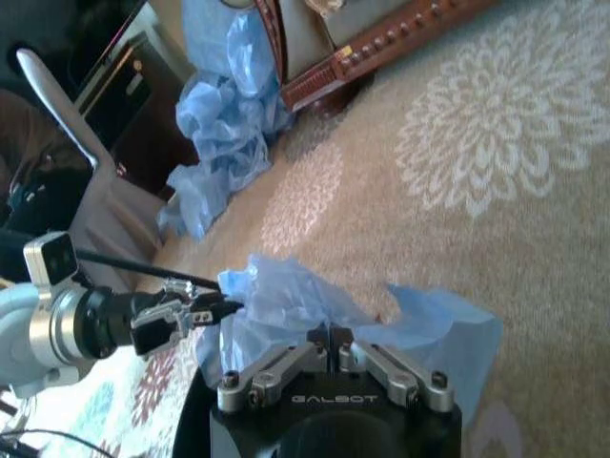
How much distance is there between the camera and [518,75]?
63.5 centimetres

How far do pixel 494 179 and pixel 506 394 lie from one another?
29.2cm

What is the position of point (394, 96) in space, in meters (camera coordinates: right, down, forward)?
(0.252, -0.304, 0.910)

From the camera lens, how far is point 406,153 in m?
0.754

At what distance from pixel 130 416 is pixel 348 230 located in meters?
0.870

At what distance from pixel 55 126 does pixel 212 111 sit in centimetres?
88.5

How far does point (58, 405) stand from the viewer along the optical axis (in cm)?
157.2

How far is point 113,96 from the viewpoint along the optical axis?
1.922 m

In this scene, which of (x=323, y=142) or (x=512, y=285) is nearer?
(x=512, y=285)

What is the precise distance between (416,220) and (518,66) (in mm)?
329

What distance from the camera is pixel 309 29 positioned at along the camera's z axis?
2.972ft

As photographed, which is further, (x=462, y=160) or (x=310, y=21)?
(x=310, y=21)

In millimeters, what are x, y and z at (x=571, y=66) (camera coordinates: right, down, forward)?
(481, -231, 565)

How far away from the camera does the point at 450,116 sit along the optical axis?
0.713m

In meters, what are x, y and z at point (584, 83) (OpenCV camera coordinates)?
(0.475, -0.195, 0.531)

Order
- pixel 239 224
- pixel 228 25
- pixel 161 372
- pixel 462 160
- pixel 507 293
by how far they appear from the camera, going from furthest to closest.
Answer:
pixel 228 25, pixel 239 224, pixel 161 372, pixel 462 160, pixel 507 293

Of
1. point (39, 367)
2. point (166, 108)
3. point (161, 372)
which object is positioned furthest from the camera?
point (166, 108)

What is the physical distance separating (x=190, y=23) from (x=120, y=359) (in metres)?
1.174

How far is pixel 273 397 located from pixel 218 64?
147.3 cm

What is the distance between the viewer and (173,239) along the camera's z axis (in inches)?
64.59

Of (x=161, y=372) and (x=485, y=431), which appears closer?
(x=485, y=431)

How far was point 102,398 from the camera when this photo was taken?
1.246 metres

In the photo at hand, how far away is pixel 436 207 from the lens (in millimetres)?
615
